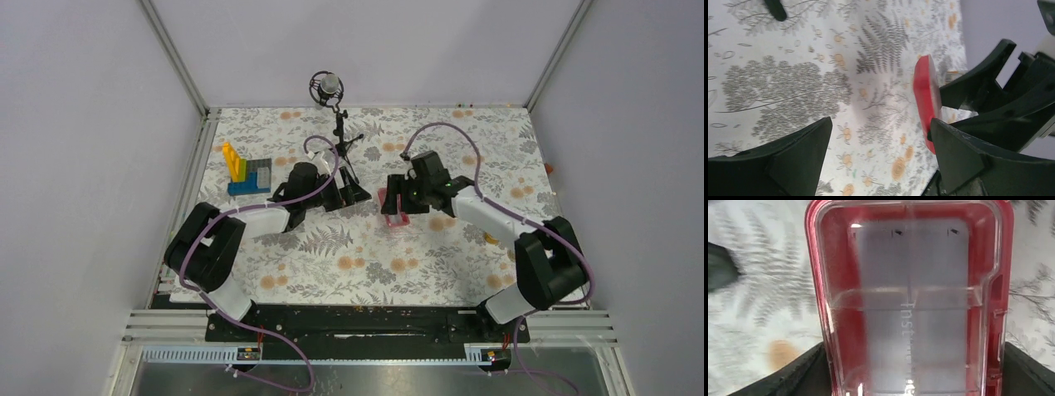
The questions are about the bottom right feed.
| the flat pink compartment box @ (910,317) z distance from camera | 12.1 cm |
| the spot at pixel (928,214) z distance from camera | 11.1 cm |
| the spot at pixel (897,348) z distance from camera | 12.6 cm |
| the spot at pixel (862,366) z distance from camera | 13.1 cm |
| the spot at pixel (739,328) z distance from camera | 33.3 cm |
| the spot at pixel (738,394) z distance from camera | 9.3 cm |
